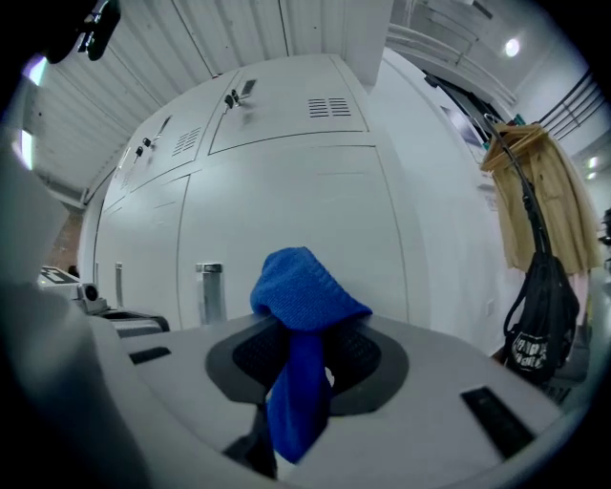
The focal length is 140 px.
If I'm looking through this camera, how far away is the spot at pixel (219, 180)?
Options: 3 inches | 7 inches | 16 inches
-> 7 inches
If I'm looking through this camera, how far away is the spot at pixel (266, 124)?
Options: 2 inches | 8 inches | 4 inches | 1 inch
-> 8 inches
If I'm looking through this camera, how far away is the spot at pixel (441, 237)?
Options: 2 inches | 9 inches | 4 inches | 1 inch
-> 9 inches
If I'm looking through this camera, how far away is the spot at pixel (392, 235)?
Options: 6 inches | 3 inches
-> 6 inches
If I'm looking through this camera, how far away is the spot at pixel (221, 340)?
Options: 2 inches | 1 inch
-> 2 inches
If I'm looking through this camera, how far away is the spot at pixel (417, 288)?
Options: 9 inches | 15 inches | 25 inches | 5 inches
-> 5 inches
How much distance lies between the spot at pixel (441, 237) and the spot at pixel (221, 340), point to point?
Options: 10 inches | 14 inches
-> 14 inches
